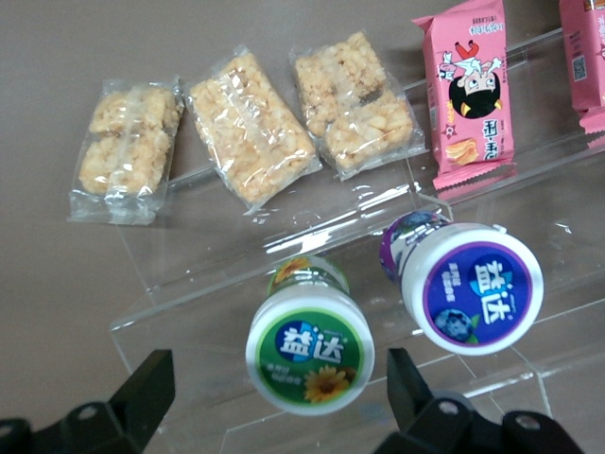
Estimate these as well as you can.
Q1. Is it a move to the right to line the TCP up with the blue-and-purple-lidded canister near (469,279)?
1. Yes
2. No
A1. 1.

